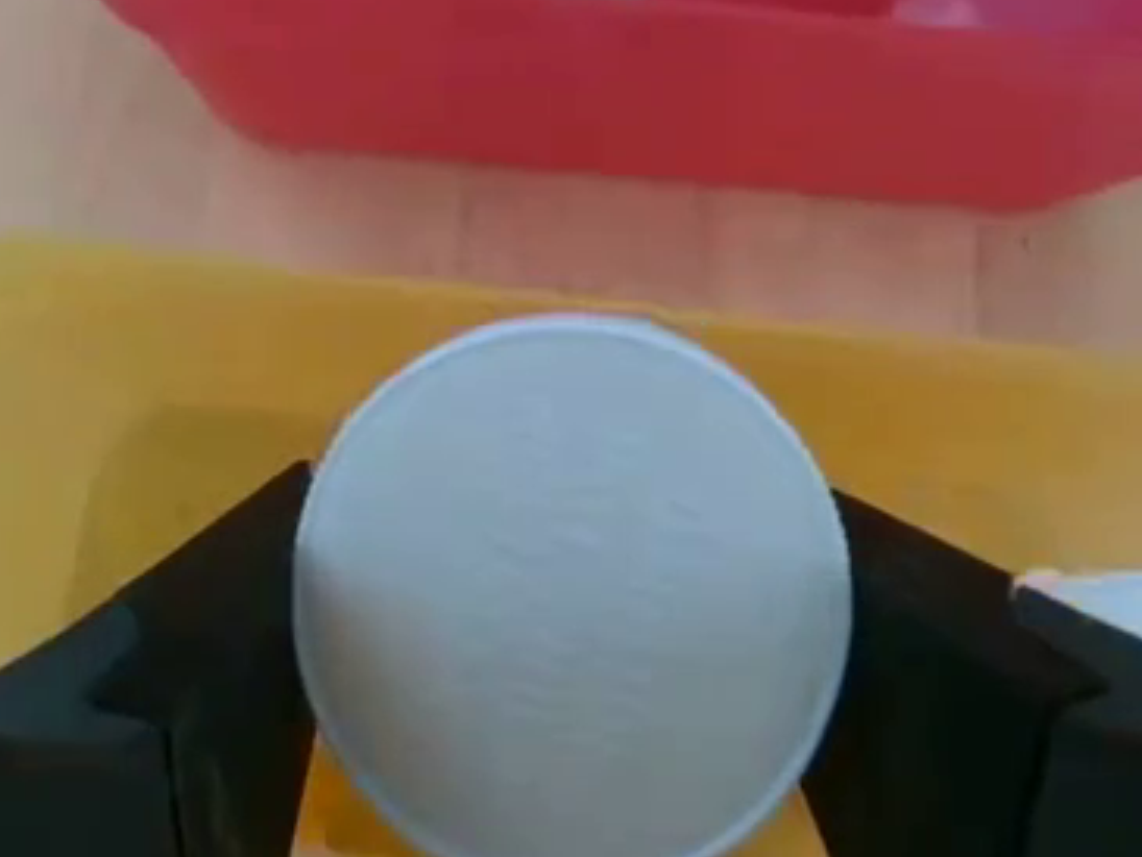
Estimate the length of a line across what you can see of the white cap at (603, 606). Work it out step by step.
Physical size ≈ 4.4 cm
Endpoints: (295, 606), (849, 606)
Size in pixels = 849 - 295 = 554 px
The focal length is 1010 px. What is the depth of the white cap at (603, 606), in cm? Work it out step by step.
Distance = focal length × physical size / size in pixels = 1010 × 4.4 / 554 = 8.0 cm
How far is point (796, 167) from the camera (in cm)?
16.6
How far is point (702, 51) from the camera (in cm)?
12.8
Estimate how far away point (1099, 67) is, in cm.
12.3
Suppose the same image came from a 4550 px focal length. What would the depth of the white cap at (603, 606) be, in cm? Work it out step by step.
Distance = focal length × physical size / size in pixels = 4550 × 4.4 / 554 = 36.1 cm
